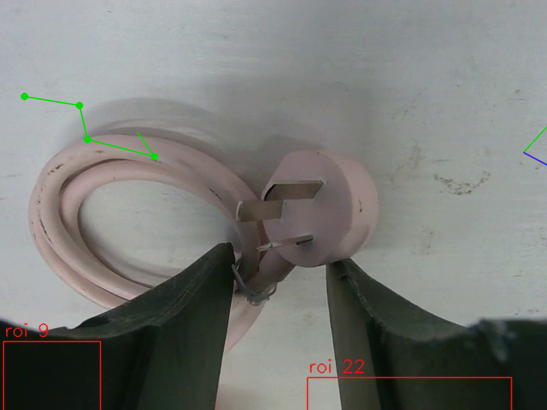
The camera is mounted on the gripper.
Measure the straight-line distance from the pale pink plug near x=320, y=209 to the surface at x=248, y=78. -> approximately 0.047 m
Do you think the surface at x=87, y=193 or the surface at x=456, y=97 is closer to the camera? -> the surface at x=456, y=97
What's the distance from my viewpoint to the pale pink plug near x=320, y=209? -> approximately 0.119 m
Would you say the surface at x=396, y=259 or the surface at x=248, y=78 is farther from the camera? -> the surface at x=396, y=259
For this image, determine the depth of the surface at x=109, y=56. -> approximately 0.115 m
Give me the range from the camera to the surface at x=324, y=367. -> approximately 0.202 m
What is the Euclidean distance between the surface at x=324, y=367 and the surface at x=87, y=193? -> approximately 0.149 m
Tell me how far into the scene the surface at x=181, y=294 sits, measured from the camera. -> approximately 0.093 m
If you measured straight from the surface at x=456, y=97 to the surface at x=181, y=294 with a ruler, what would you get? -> approximately 0.100 m
